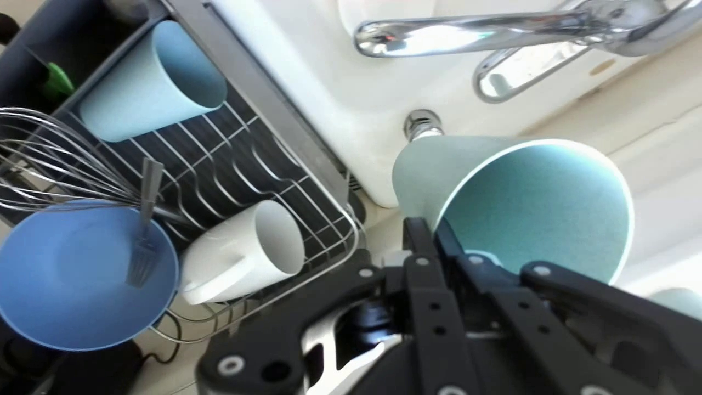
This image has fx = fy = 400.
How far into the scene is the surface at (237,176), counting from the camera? 19 inches
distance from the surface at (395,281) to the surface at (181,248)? 18 inches
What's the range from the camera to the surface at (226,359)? 3 inches
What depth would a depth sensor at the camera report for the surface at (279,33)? 18 inches
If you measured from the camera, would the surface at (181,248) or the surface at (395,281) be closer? the surface at (395,281)
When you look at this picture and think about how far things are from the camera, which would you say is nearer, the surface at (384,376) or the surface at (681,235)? the surface at (384,376)
